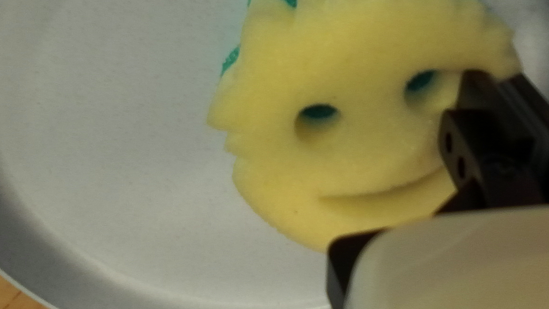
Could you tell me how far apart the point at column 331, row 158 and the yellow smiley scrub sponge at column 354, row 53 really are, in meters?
0.039 meters

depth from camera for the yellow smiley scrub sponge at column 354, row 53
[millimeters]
138 millimeters

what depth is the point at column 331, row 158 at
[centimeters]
16.3 centimeters

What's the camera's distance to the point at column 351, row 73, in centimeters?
14.3 centimeters

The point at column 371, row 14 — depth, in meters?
0.132 meters

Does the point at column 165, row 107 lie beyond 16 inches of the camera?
no

